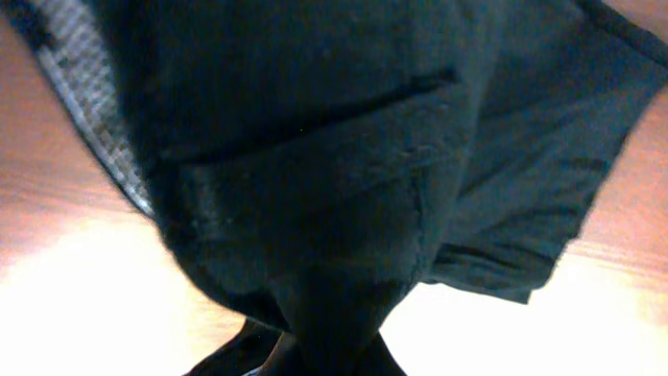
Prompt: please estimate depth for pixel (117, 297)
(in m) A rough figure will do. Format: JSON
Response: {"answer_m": 0.35}

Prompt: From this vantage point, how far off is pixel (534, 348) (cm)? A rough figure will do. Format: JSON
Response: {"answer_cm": 41}

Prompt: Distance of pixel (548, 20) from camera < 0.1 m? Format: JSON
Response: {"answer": false}

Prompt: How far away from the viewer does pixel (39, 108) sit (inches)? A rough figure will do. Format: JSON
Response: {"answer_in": 12}

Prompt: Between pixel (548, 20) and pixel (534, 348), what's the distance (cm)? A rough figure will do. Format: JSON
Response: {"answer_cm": 37}

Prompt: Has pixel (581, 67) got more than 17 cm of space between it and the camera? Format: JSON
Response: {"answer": true}

